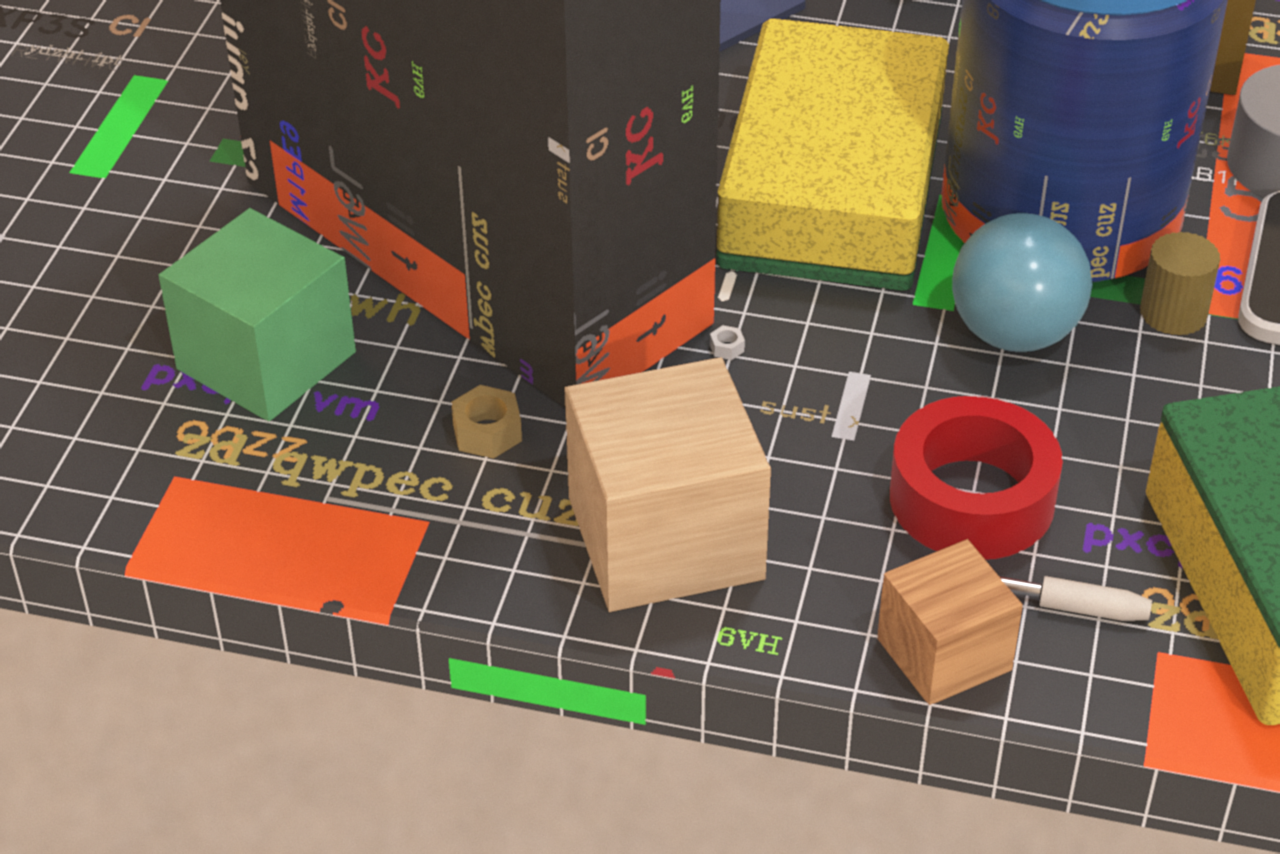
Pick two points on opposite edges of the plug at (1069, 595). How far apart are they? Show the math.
True span ≈ 4.1 cm
Endpoints: (1005, 584), (1150, 610)
Apparent span = √((1150 - 1005)² + (610 - 584)²) = 147 px
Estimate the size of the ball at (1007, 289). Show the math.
True span ≈ 4.1 cm
Endpoints: (960, 313), (1083, 252)
Apparent span = √((1083 - 960)² + (313 - 252)²) = 137 px
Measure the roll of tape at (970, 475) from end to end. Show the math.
True span ≈ 4.7 cm
Endpoints: (893, 462), (1057, 490)
Apparent span = √((1057 - 893)² + (490 - 462)²) = 166 px
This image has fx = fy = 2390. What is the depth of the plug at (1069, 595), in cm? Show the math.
Distance = focal length × true span / apparent span = 2390 × 4.1 / 147 = 66.7 cm
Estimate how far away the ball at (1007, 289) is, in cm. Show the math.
Distance = focal length × true span / apparent span = 2390 × 4.1 / 137 = 71.5 cm
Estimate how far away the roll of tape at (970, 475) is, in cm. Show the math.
Distance = focal length × true span / apparent span = 2390 × 4.7 / 166 = 67.7 cm
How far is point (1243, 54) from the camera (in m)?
0.834
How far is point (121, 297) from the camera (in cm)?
77.4
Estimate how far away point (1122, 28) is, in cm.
70.2
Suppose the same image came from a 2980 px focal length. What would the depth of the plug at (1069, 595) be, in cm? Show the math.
Distance = focal length × true span / apparent span = 2980 × 4.1 / 147 = 83.1 cm
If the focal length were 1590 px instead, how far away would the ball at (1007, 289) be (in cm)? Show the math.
Distance = focal length × true span / apparent span = 1590 × 4.1 / 137 = 47.6 cm
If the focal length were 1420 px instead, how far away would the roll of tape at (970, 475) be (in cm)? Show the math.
Distance = focal length × true span / apparent span = 1420 × 4.7 / 166 = 40.2 cm
